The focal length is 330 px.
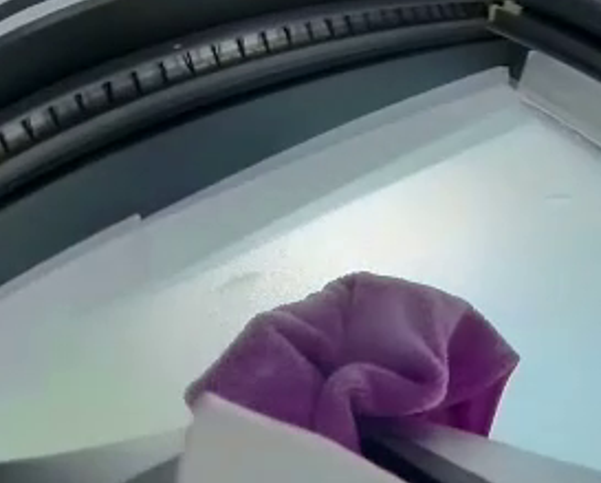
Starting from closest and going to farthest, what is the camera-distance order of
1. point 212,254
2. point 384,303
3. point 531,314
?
point 384,303 < point 531,314 < point 212,254

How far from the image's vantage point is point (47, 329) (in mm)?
159

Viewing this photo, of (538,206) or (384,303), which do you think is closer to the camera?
(384,303)

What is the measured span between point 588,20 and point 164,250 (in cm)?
35.0

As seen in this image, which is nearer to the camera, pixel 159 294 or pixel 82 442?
pixel 82 442

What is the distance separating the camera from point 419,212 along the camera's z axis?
19.1 cm

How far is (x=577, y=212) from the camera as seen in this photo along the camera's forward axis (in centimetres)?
18.2

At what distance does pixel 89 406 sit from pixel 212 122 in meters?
0.159

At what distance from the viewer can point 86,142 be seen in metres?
0.154

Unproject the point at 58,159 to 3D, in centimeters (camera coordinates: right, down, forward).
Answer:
(-12.5, -4.2, 15.0)

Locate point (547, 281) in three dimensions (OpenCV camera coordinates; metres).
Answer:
(0.134, 0.021, 0.154)

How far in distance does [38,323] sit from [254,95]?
17.9 cm

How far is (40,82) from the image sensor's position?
0.148 m

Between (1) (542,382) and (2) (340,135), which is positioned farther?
(2) (340,135)

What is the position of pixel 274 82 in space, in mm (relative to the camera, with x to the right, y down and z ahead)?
(-16, -94, 186)

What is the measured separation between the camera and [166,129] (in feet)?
0.553

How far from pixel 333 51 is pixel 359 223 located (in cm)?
10.9

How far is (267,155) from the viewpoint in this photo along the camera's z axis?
0.212m

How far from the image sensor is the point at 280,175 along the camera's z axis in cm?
21.7

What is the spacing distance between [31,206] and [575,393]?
0.283 meters

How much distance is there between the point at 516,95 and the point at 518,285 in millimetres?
228

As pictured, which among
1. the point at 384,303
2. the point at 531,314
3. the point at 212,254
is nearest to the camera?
the point at 384,303

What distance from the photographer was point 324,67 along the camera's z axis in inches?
7.70
